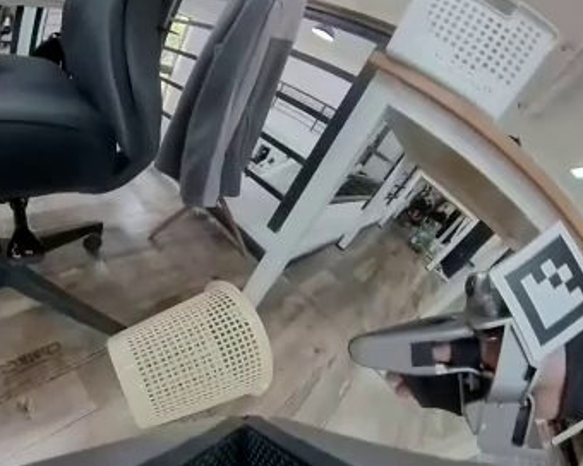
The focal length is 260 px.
* **lens-to-point at (x=300, y=389) distance (cm):** 65.2
* **the point at (x=64, y=424) depth (cm):** 27.4
* **Euclidean the point at (x=90, y=345)–the point at (x=64, y=424) (cm):** 19.1
